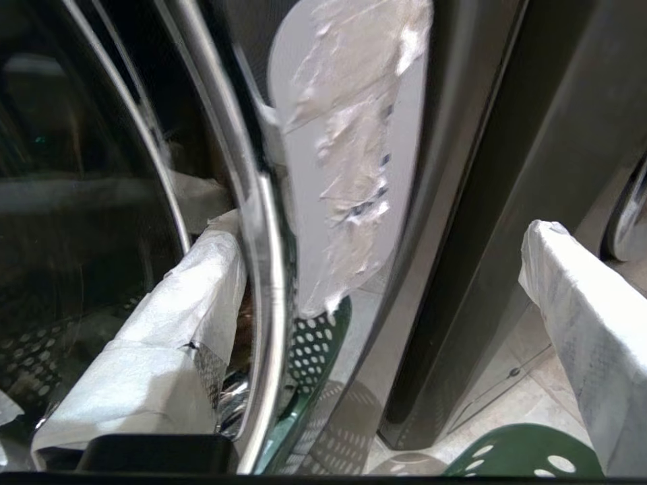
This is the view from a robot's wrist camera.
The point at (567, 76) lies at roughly 21.1 centimeters from the camera.
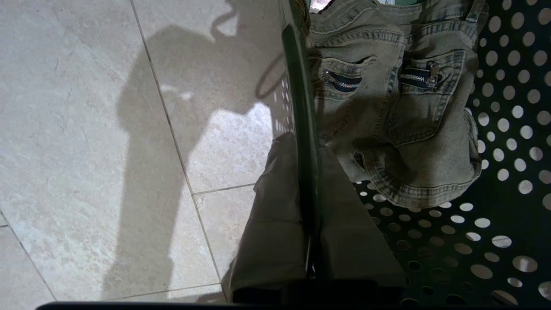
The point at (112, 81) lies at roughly 42.9 centimeters from the camera.
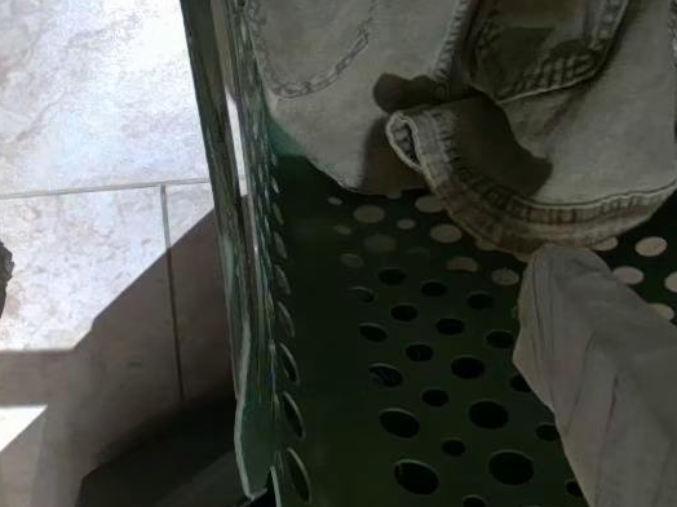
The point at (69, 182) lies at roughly 53.8 centimeters from the camera.
